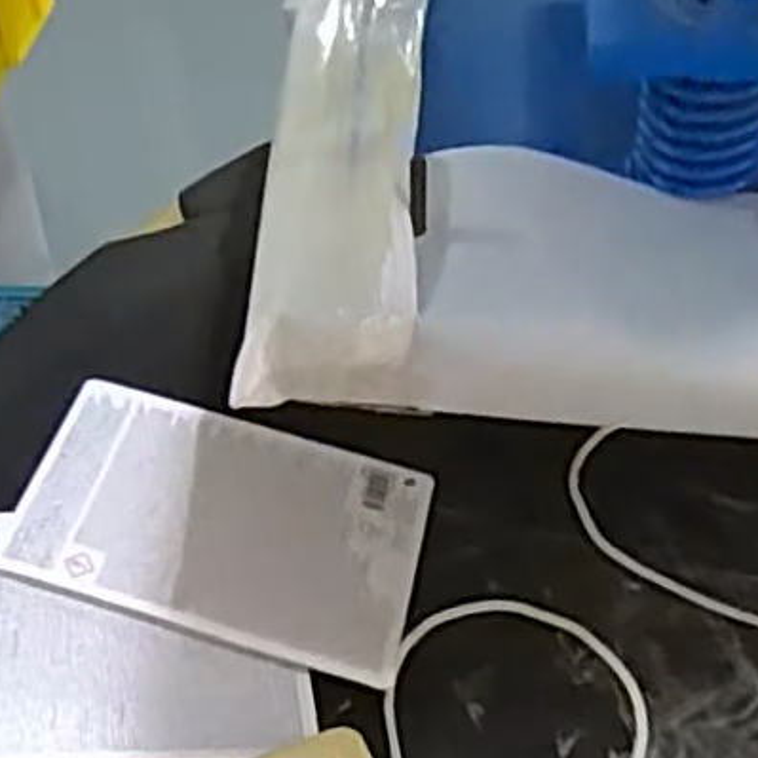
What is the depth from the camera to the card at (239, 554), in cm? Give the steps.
Edges: (28, 483), (413, 596)
Physical span across the view ≈ 17.4 cm
Span in the image = √((413 - 28)² + (596 - 483)²) = 401 px
Focal length ≈ 1220 px
Distance from the camera = focal length × physical span / span in the image = 1220 × 17.4 / 401 = 52.9 cm
